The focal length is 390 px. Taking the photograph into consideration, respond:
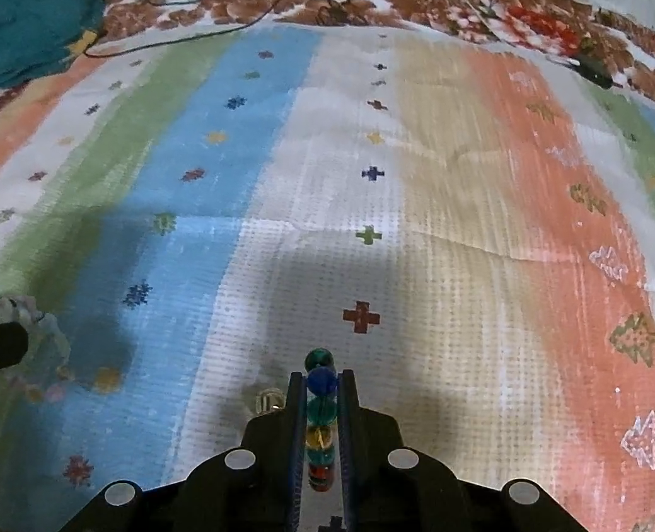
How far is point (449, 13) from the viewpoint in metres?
0.53

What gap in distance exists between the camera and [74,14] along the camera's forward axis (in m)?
0.53

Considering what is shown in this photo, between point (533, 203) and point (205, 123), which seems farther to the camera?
point (205, 123)

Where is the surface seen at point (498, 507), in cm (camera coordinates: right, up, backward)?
(3.5, -4.8, -6.2)

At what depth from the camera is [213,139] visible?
321 mm

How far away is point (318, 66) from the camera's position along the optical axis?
1.324 feet

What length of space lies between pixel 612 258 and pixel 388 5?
0.53 meters

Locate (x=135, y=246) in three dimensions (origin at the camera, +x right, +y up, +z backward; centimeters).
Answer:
(-13.5, 1.6, -24.9)

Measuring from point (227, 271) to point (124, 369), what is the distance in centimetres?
8.6

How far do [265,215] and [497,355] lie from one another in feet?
0.56

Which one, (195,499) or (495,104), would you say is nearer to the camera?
(195,499)

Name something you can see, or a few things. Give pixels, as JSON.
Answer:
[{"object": "multicoloured bead bracelet", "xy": [319, 418]}, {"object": "pale bracelet", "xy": [42, 352]}]

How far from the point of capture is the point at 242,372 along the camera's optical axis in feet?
0.64

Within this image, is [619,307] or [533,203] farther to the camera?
[533,203]

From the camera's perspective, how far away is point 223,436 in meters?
0.17

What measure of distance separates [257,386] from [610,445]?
0.670ft

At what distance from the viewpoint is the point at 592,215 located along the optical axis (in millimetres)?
264

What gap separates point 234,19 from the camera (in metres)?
0.53
